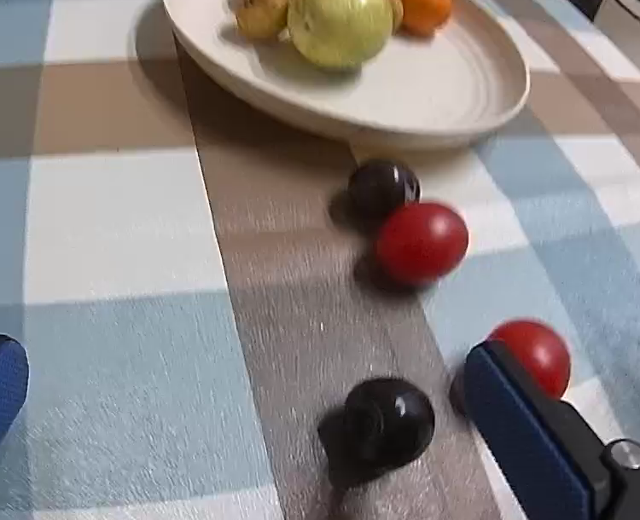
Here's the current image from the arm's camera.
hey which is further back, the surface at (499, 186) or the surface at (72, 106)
the surface at (499, 186)
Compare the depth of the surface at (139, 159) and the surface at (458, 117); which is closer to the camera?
the surface at (139, 159)
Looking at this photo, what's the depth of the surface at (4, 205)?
18.7cm
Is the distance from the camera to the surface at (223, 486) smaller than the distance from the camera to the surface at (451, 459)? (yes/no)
yes
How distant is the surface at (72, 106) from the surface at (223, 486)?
18.9cm
